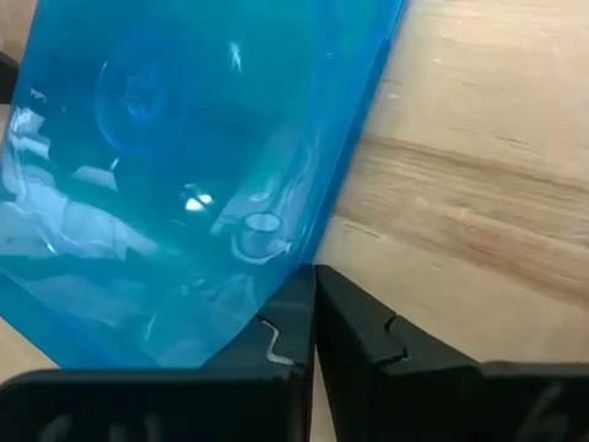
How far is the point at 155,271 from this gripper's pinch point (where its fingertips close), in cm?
5.6

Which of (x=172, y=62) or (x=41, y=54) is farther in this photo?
(x=41, y=54)

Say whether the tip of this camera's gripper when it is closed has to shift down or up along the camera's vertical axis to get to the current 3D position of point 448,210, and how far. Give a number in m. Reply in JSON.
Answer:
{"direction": "up", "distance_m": 0.020}

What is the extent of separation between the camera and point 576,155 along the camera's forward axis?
8.6 cm

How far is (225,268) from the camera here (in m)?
0.12

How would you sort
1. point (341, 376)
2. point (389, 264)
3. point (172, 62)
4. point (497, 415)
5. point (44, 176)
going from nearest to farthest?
point (497, 415), point (341, 376), point (389, 264), point (172, 62), point (44, 176)

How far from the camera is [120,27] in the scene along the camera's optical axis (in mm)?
135

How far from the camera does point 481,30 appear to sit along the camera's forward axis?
94 millimetres

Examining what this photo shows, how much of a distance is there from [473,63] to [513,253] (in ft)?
0.15

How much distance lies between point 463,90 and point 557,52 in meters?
0.02

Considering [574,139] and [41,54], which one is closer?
[574,139]

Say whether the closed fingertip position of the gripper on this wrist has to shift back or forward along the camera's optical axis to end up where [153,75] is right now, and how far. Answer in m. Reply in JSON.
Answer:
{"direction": "forward", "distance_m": 0.020}

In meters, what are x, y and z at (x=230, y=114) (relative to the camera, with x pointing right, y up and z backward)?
(-0.019, 0.031, -0.118)

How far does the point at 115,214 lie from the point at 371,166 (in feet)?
0.29

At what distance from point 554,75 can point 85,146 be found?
14.4cm

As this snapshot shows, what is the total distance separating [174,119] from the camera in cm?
12.6

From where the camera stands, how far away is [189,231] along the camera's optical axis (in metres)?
0.12

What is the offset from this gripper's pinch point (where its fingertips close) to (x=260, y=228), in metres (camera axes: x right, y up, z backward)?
(-0.017, 0.015, -0.005)

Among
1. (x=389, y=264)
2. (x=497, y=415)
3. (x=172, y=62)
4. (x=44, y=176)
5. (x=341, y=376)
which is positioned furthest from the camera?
(x=44, y=176)

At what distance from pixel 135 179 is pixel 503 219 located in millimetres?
110

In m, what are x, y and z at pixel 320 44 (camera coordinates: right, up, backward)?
(0.007, 0.047, -0.107)

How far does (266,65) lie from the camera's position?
0.370 ft

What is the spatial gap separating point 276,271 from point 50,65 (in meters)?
0.12

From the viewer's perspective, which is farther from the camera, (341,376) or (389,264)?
(389,264)

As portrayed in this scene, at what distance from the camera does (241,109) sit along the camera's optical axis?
0.382ft

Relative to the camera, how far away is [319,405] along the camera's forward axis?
10.7 centimetres

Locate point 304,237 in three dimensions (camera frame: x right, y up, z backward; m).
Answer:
(0.003, -0.004, -0.109)
